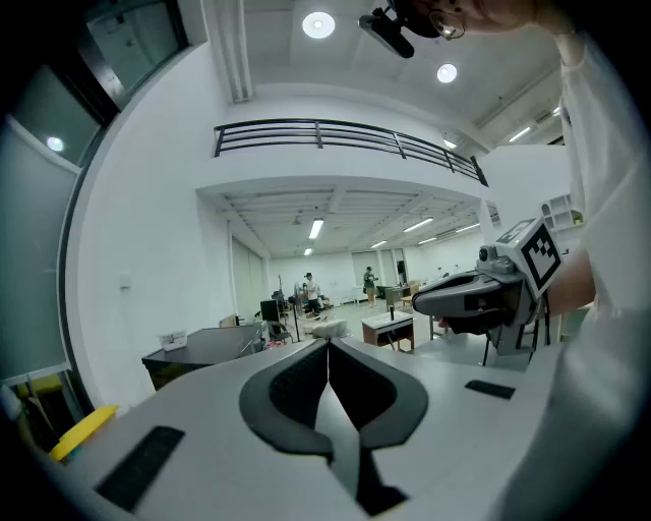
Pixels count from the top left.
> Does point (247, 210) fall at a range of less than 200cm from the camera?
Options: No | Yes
No
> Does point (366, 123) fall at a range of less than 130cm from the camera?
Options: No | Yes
No
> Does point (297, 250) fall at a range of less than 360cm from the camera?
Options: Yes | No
No
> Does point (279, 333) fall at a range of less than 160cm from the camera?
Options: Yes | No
No
